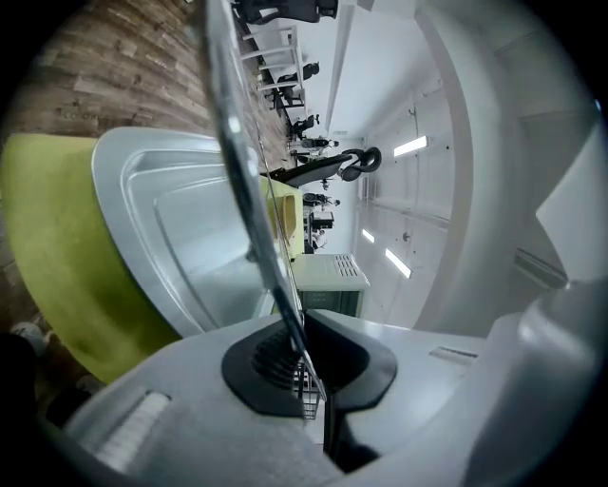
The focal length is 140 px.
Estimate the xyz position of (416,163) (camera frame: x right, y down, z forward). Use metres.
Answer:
(2.685, -1.836, 2.637)

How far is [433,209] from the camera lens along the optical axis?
7.827 ft

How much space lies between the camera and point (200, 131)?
897mm

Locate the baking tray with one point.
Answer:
(161, 220)

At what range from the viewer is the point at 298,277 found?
45.5cm

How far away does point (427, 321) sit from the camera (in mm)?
1246

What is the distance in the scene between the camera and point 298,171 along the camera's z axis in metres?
0.530

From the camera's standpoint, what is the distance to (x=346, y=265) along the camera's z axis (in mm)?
510

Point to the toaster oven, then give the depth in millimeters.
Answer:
(328, 277), 445 millimeters

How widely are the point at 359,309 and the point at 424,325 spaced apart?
1.761m

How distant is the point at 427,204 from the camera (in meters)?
2.538

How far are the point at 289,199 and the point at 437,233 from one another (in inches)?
132.84

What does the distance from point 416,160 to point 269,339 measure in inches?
164.64

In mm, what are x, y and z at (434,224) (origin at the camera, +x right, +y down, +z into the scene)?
(2761, -347, 2390)

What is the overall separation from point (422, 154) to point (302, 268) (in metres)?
3.816

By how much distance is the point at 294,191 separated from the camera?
767 millimetres
